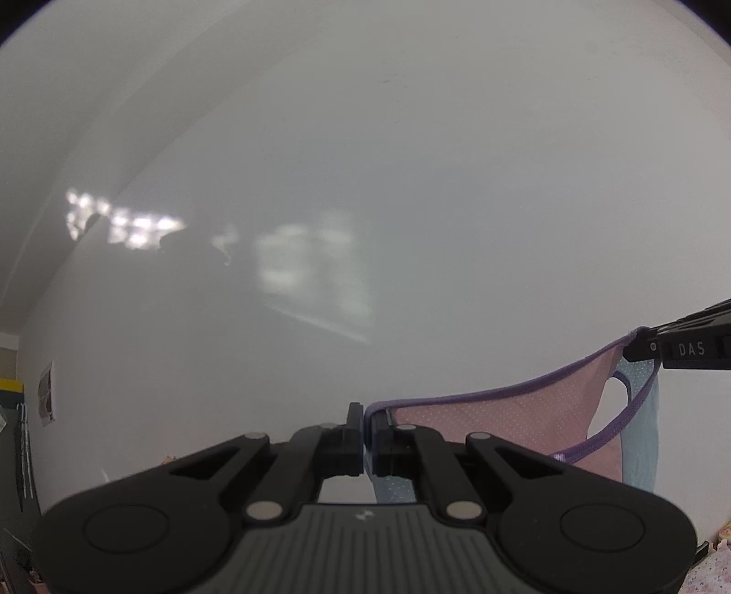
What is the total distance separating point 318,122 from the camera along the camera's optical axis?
811mm

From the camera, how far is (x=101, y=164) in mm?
1118

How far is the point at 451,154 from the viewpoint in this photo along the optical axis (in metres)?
0.655

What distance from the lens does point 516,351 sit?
0.560 m

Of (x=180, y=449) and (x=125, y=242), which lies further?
(x=125, y=242)

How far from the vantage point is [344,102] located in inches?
31.14

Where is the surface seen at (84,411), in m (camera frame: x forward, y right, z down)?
(1.128, -1.282, 0.366)

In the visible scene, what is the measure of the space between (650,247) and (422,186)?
499mm

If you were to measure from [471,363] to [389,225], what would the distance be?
1.072 ft

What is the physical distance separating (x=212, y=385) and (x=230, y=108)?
99.2 cm

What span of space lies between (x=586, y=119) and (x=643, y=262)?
1.180ft

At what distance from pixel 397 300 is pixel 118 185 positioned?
1.619 m

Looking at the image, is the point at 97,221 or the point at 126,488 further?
the point at 97,221

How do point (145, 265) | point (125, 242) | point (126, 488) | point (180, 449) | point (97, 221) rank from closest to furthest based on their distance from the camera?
point (126, 488), point (180, 449), point (145, 265), point (125, 242), point (97, 221)

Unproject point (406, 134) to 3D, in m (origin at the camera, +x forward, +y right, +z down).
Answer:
(0.703, 0.098, -0.463)

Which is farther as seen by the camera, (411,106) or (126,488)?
(411,106)

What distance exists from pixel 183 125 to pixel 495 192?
1323mm

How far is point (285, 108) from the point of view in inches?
34.49

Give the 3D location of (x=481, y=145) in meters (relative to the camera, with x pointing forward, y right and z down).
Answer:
(0.632, 0.254, -0.406)

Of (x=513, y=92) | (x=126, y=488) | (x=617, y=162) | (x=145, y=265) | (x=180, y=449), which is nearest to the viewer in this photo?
(x=126, y=488)

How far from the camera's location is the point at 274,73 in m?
0.942

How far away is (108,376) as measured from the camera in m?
1.044

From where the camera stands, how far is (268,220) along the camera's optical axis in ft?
2.673
